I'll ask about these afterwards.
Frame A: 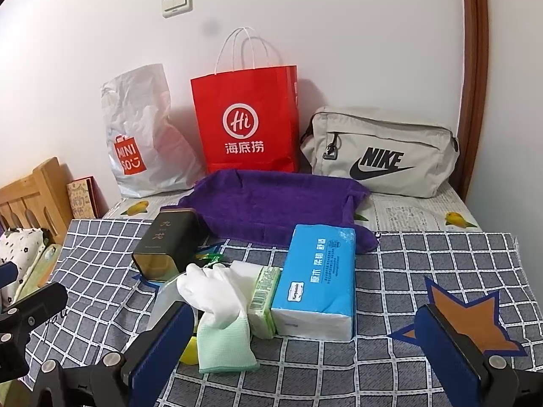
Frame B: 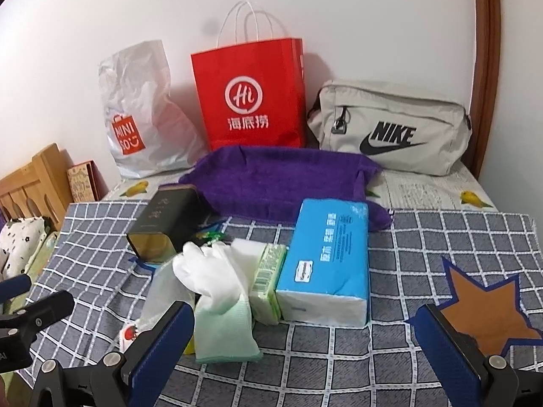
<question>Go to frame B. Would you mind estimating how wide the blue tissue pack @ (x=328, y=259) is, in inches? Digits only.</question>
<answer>3.4</answer>
